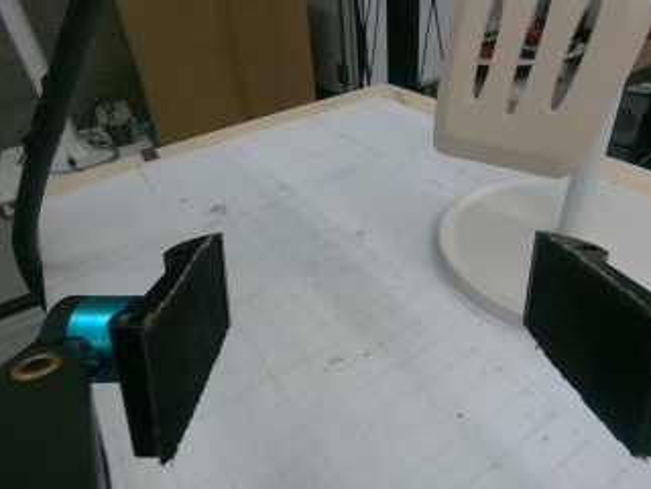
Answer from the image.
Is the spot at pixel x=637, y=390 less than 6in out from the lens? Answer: yes
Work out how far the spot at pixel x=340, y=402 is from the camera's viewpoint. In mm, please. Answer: 264mm
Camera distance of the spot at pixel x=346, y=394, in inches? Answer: 10.6in
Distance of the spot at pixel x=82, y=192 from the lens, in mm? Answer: 535mm
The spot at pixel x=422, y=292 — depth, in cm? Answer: 33.4cm
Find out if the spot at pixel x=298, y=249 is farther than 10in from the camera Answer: yes
